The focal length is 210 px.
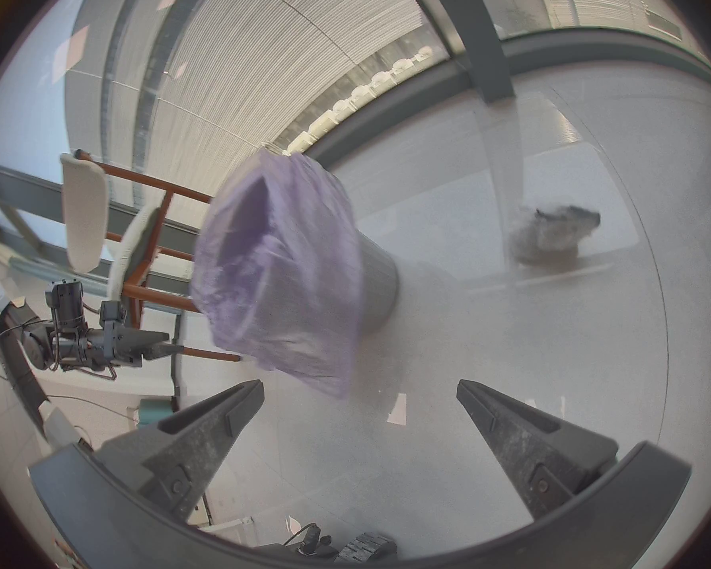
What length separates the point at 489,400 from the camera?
0.217ft

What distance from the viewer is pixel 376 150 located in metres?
0.456

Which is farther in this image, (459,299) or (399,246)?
(399,246)

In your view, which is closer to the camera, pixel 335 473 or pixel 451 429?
pixel 451 429

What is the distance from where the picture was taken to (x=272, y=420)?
0.513m

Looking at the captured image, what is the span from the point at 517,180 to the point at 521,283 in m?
0.163

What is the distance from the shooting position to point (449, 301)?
0.942 ft

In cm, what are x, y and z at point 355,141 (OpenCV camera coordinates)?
(-0.1, -38.2, 48.5)

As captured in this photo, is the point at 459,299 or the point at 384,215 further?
the point at 384,215

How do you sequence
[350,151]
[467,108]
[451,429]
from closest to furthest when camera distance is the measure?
1. [451,429]
2. [467,108]
3. [350,151]

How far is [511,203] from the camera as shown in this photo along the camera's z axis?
0.810 ft

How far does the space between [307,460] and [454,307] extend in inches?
18.83

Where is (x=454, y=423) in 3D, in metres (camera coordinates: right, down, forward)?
(0.138, 0.195, 0.238)

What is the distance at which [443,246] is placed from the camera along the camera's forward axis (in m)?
0.309

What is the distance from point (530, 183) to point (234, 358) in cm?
98.9

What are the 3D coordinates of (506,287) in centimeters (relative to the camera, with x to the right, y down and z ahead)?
(20.3, 0.5, 23.8)

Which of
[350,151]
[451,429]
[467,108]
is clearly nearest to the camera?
[451,429]

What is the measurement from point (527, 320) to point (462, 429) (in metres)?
0.173

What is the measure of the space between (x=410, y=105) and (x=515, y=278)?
44.0 centimetres

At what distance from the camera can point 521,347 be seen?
0.690ft

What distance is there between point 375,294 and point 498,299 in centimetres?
17.4

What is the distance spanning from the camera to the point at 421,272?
32.7 centimetres

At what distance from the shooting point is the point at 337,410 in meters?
0.373
